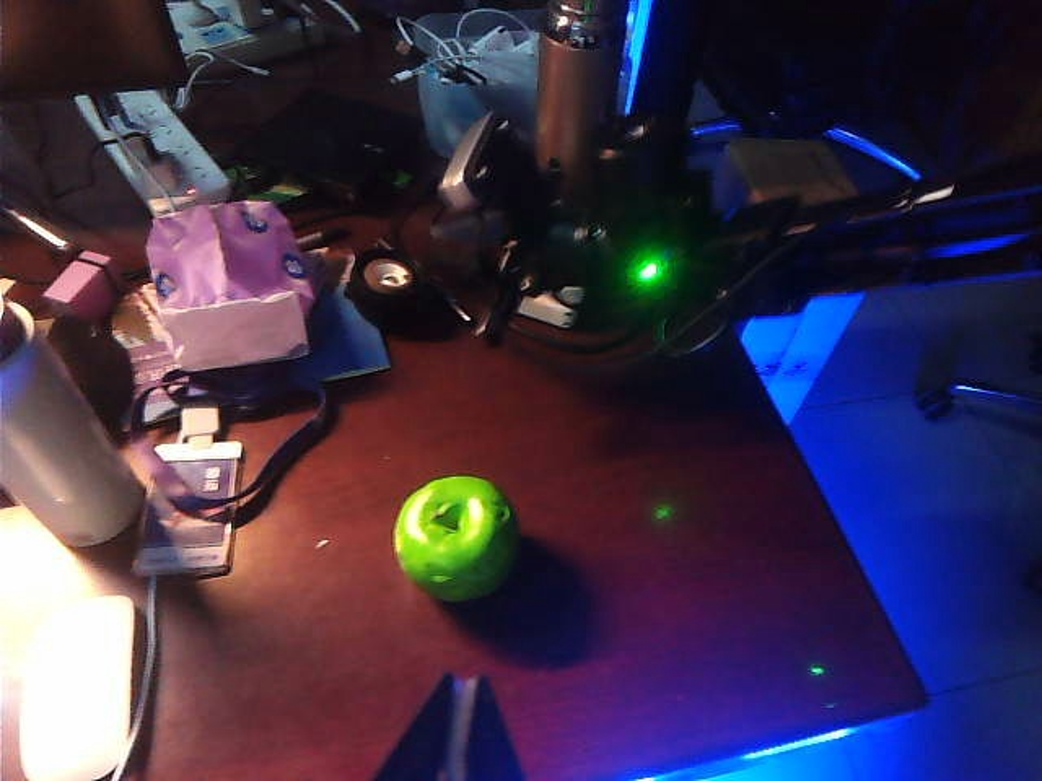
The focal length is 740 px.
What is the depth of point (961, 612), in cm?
135.4
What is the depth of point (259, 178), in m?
0.749
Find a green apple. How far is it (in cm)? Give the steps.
Position in the image: (458, 524)
Edges: (455, 475), (455, 601)
Size in pixels = 601 - 475 = 126 px
Physical size ≈ 8.0 cm
Distance from the camera = focal length * physical size / size in pixels = 740 * 8.0 / 126 = 47.0 cm
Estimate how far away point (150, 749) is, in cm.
44.1
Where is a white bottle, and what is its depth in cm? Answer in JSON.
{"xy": [62, 467], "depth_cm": 45.5}
